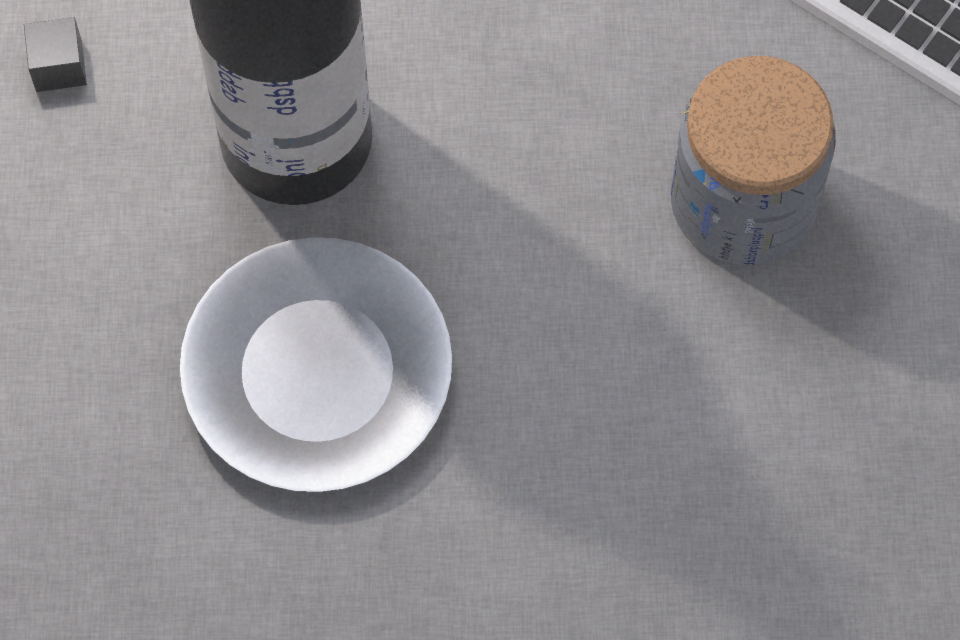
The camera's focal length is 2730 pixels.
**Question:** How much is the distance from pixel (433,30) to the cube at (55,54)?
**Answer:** ~0.22 m

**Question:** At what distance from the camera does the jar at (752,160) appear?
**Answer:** Approximately 1.45 m.

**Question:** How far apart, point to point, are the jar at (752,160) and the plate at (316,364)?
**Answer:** approx 0.27 m

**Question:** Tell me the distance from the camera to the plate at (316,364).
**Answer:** It's 1.52 m away.

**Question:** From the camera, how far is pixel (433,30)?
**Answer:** 1.60 m.

